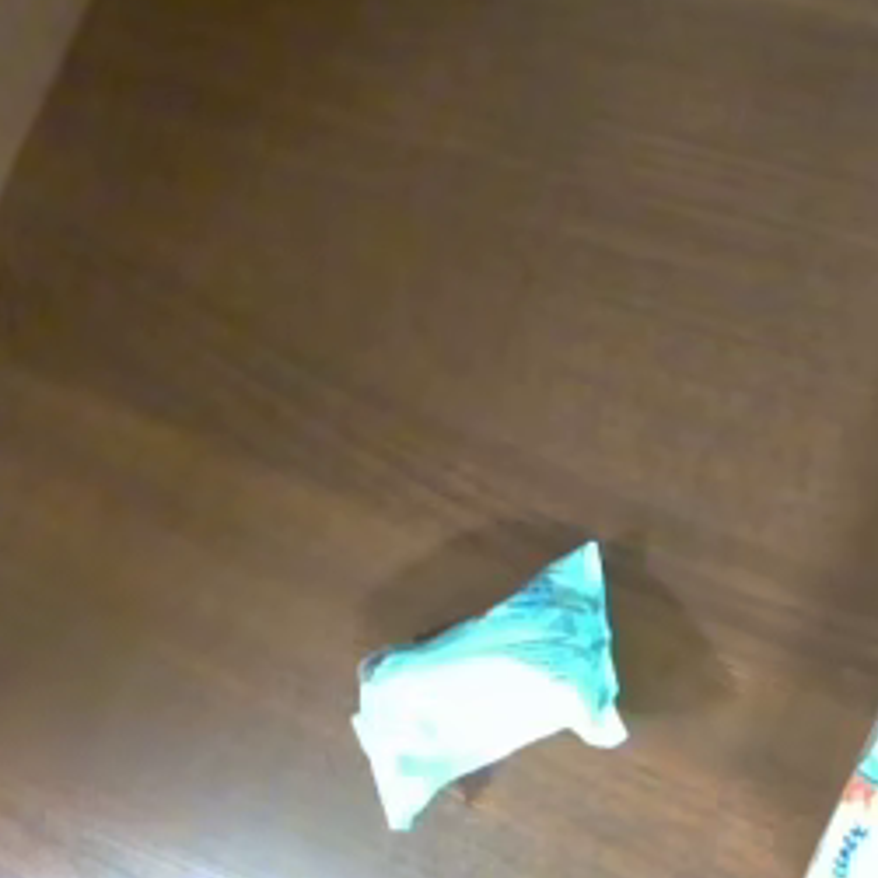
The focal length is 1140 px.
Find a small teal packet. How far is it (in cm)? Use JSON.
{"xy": [470, 690], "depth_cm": 43.8}
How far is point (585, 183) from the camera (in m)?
0.52
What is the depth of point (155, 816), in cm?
51.0
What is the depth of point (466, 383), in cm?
51.3
